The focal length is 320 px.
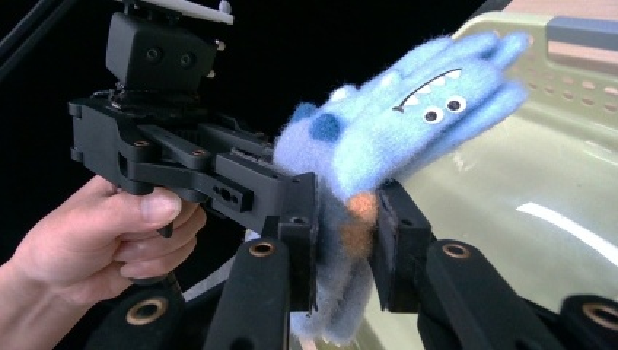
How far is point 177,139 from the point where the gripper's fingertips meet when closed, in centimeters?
7.5

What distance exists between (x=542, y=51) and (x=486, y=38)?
0.683 feet

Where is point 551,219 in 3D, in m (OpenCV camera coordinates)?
(0.177, 0.032, 0.228)

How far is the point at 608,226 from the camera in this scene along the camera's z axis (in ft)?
0.679

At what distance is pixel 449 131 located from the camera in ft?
0.286

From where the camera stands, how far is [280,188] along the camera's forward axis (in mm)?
112

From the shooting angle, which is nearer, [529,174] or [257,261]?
[257,261]

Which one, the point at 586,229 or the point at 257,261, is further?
the point at 586,229

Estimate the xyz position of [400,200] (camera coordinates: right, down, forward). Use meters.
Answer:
(0.024, 0.007, 0.083)

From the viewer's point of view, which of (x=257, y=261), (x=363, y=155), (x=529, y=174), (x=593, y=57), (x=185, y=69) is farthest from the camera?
(x=529, y=174)

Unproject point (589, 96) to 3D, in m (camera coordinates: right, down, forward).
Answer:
(0.210, -0.058, 0.235)

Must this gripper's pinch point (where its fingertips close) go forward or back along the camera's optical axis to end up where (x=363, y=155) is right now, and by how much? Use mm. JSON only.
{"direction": "back", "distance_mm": 24}

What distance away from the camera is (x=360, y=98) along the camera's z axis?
99mm

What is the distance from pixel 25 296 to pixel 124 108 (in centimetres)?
13.0

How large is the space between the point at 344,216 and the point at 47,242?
0.554 feet

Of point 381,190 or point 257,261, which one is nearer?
point 257,261

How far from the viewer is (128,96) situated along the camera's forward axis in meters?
0.163

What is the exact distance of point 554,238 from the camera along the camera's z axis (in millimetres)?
221

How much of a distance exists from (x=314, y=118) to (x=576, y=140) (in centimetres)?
24.7

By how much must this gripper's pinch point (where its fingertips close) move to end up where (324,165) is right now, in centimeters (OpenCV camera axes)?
(-0.4, -1.0, -1.0)

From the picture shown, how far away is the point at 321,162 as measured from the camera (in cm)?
11.0

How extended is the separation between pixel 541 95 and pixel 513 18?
0.235 feet

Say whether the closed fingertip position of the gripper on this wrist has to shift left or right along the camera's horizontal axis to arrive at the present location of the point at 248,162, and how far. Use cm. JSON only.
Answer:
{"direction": "left", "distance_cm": 3.2}

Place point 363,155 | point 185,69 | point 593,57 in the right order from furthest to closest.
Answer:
1. point 593,57
2. point 185,69
3. point 363,155

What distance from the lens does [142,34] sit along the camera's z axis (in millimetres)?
153

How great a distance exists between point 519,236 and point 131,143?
10.21 inches

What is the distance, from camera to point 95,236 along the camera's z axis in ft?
0.521
